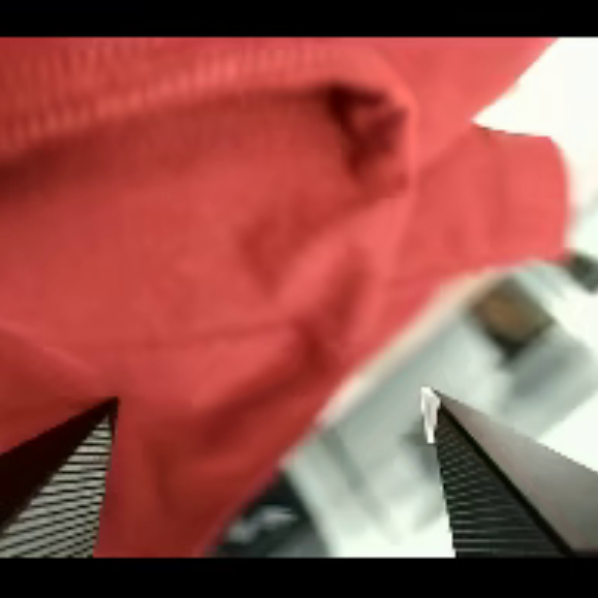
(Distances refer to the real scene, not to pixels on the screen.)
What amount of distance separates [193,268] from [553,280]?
0.176 metres

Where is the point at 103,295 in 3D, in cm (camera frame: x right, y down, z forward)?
(-4.0, -0.1, 15.0)

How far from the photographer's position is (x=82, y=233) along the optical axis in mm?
143

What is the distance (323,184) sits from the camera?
0.161 m

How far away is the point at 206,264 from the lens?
0.156 meters

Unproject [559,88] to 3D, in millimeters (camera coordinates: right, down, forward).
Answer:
(80, -65, 234)

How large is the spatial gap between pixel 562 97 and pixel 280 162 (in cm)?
12.3

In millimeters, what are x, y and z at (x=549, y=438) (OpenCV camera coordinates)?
(118, 66, 354)

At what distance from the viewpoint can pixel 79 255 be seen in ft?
0.475

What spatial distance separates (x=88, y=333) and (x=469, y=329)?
6.80 inches

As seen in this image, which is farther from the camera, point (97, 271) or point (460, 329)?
point (460, 329)

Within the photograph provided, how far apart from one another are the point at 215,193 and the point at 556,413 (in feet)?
0.801

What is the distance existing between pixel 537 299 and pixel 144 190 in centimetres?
19.0

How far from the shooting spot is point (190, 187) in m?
0.149

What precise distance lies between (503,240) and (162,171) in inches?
3.91

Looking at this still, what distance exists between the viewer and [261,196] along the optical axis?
0.513 feet

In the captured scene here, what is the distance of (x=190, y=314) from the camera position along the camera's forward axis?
158mm

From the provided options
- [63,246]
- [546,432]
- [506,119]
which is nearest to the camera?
[63,246]

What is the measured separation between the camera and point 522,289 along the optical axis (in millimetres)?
283

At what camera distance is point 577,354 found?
31.9 centimetres

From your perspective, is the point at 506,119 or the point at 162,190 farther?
the point at 506,119

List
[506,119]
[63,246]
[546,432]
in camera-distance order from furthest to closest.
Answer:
[546,432] > [506,119] > [63,246]

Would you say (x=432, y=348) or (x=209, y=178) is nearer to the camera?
(x=209, y=178)
